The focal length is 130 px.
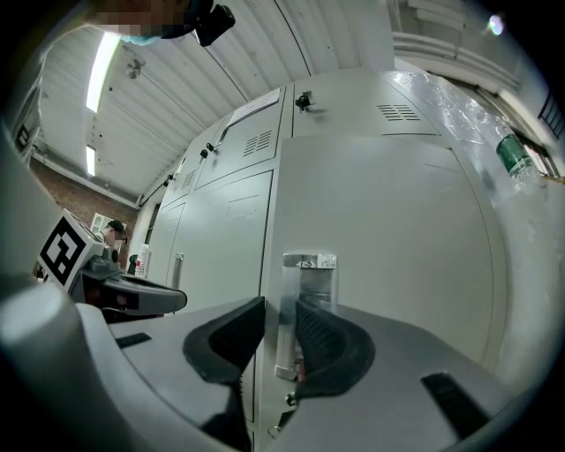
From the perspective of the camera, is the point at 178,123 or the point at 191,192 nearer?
the point at 191,192

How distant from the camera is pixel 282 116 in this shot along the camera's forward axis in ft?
0.862

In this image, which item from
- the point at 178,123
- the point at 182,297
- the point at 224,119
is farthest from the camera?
the point at 178,123

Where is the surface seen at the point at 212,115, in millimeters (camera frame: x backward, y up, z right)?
(-1190, 1373, -841)

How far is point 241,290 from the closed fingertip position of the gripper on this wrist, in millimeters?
79

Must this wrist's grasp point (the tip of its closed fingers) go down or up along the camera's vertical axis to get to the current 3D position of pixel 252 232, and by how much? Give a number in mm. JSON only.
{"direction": "up", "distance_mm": 49}

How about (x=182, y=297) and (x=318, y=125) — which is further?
(x=318, y=125)

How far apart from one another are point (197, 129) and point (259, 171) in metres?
1.984

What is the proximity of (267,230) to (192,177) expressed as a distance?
356 millimetres

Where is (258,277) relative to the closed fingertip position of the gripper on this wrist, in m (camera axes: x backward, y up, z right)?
(-0.053, -0.006, -0.024)

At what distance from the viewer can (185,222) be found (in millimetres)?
283

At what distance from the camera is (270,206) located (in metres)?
0.186

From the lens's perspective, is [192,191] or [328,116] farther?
[192,191]

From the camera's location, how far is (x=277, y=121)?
10.25 inches

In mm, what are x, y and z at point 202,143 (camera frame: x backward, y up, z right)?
(-447, 359, -332)

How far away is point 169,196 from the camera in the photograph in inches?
16.61

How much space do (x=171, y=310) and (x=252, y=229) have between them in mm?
166

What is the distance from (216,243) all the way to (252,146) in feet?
0.721

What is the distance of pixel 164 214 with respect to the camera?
0.383 metres

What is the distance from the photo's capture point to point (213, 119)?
124.6 centimetres

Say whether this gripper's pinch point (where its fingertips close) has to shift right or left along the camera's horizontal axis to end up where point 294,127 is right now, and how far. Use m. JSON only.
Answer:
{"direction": "right", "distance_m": 0.030}

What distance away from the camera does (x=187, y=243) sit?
253 mm

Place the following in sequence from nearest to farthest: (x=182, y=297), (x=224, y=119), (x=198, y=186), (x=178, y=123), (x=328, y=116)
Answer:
(x=182, y=297)
(x=328, y=116)
(x=198, y=186)
(x=224, y=119)
(x=178, y=123)

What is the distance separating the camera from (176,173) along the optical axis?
1.570 ft

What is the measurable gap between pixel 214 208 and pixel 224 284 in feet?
0.486

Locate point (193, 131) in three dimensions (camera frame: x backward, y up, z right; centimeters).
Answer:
(-136.3, 132.7, -120.2)

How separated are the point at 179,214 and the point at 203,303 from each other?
0.259 metres
